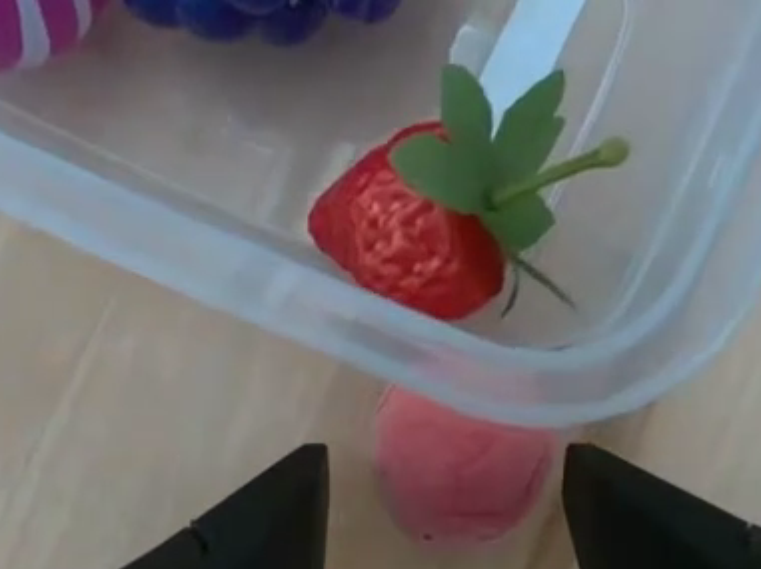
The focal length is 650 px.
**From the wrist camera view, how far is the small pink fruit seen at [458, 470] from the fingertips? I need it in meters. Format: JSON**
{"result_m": 0.017}

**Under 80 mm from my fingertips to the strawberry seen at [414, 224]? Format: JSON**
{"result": true}

